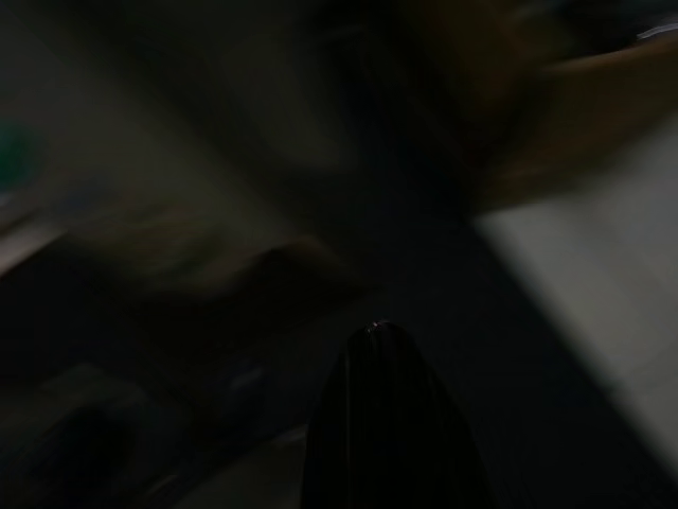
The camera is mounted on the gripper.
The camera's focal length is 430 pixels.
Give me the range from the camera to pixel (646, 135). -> about 74.8 cm
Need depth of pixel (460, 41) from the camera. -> about 72.9 cm
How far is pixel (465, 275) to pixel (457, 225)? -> about 9.6 cm
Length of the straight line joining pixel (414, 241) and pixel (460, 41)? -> about 35.6 cm
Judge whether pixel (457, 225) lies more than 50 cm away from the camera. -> yes
